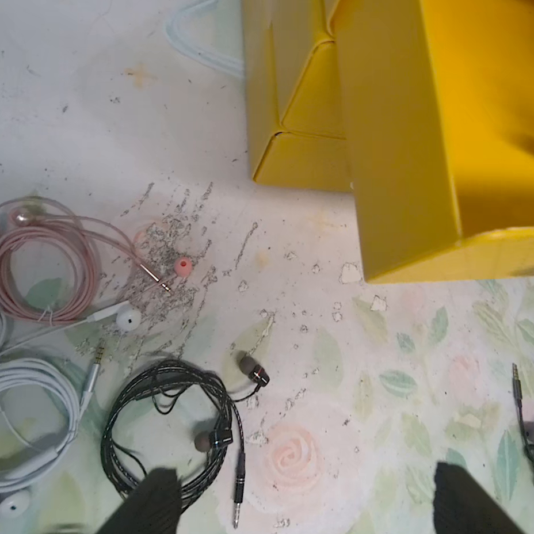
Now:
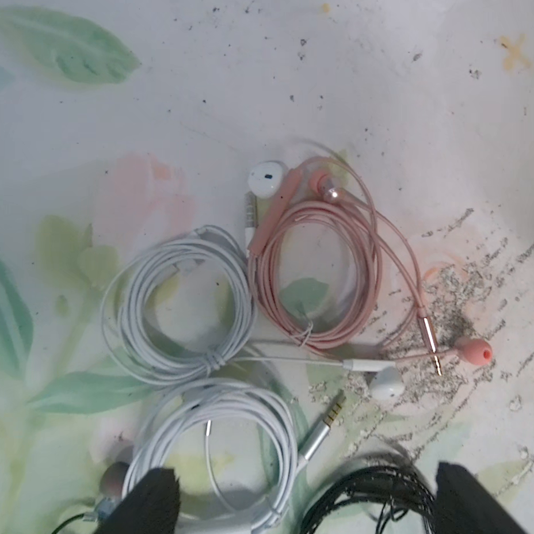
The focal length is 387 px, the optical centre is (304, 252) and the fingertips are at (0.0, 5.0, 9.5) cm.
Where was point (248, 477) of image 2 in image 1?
[52, 426]
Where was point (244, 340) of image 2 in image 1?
[1, 339]
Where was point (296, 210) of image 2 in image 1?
[1, 242]
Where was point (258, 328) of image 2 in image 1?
[15, 328]
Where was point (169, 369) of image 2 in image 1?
out of view
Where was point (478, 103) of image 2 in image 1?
[127, 117]
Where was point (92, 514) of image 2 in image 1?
out of view
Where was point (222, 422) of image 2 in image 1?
[10, 398]
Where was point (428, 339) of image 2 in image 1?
[151, 276]
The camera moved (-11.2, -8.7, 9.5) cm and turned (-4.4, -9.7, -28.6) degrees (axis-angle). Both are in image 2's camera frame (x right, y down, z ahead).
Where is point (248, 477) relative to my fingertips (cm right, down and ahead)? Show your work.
In image 1: (52, 426)
Lens distortion: small
Without the rotation = (52, 426) rotated by (4.4, 9.7, 28.6) degrees = (100, 268)
Parallax in y = 268 - 477 = -209 px
Pixels from centre = 268 - 252 = 16 px
Depth = (focal length * move down - pixels from centre * move ahead) / parallax = (387 * (-8.7) - 16 * 9.5) / (-209) = (-3366.9 - 152) / (-209) = -3518.9 / (-209) = 16.8 cm
Right of the camera ≈ -2.4 cm
Down from the camera ≈ 9.1 cm
From the fingertips = (right, down, depth) - fingertips = (-2.4, 9.1, 16.8) - (0.0, 5.0, 9.5) = (-2.4, 4.1, 7.3) cm
Would the fingertips close on that exact spot? no
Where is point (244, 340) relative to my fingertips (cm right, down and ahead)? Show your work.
In image 1: (1, 339)
Lens distortion: small
Without the rotation = (1, 339) rotated by (4.4, 9.7, 28.6) degrees = (96, 179)
Parallax in y = 179 - 340 = -161 px
Pixels from centre = 179 - 252 = -73 px
Depth = (focal length * move down - pixels from centre * move ahead) / parallax = (387 * (-8.7) - (-73) * 9.5) / (-161) = (-3366.9 - (-693.5)) / (-161) = -2673.4 / (-161) = 16.6 cm
Right of the camera ≈ -2.6 cm
Down from the camera ≈ 3.5 cm
From the fingertips = (right, down, depth) - fingertips = (-2.6, 3.5, 16.6) - (0.0, 5.0, 9.5) = (-2.6, -1.5, 7.1) cm
Would the fingertips close on that exact spot? no
